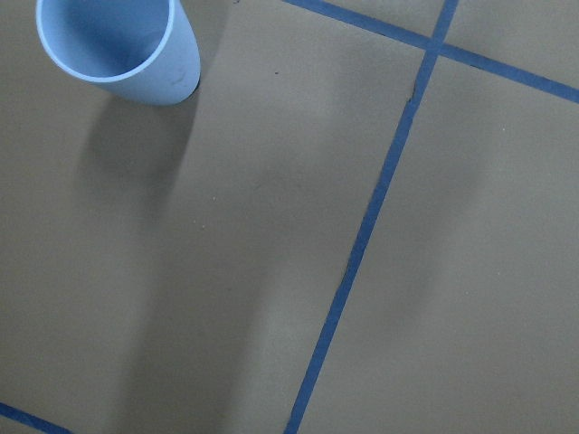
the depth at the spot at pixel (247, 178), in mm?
333 mm
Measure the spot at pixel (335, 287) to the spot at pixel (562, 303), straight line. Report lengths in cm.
17.6 cm
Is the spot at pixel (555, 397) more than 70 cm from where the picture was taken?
No
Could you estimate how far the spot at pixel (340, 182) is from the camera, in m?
0.330 m
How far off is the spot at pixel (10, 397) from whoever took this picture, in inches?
13.5 in
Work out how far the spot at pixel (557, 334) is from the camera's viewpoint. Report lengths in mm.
324 mm
